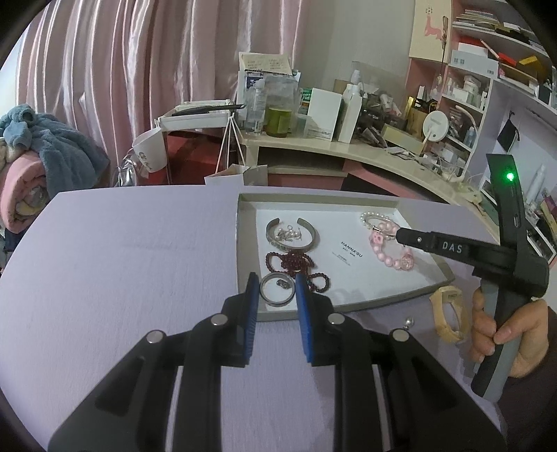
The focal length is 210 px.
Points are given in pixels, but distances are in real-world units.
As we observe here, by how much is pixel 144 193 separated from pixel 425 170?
984mm

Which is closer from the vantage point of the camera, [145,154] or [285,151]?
[145,154]

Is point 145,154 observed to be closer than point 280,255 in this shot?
No

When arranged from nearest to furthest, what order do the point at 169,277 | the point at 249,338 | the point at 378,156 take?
1. the point at 249,338
2. the point at 169,277
3. the point at 378,156

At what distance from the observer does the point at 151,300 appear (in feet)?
0.618

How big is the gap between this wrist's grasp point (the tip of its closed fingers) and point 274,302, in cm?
9.0

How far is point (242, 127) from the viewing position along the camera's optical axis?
2.113 feet

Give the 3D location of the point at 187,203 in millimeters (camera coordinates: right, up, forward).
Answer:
(-145, 37, 322)

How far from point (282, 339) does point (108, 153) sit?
1135 millimetres

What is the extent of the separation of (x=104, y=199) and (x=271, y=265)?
0.338 m

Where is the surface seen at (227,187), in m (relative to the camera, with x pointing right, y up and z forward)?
(-0.091, 0.072, 0.372)

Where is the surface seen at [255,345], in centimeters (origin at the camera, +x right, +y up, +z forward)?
(-2.0, -10.9, 17.4)

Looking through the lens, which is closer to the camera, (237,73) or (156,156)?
(156,156)

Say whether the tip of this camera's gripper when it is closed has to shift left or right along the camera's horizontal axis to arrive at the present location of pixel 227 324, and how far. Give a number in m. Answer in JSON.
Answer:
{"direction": "left", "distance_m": 0.018}

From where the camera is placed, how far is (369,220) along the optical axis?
342 mm

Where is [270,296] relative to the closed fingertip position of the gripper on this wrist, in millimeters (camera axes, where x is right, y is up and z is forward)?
(-7, -38, 86)

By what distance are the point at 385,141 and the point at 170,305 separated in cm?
98.0

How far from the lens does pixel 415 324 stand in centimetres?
19.9

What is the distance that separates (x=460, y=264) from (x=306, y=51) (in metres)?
1.018

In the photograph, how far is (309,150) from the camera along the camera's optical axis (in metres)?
0.655

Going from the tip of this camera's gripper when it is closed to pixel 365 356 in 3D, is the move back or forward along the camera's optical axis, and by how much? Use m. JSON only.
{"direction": "back", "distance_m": 0.075}

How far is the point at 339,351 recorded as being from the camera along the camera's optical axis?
62mm

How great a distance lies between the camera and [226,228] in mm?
289

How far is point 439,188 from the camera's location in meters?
0.605

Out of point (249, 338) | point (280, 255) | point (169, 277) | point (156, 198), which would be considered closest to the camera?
point (249, 338)

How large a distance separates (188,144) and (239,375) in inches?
27.31

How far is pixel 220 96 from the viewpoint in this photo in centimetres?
79.3
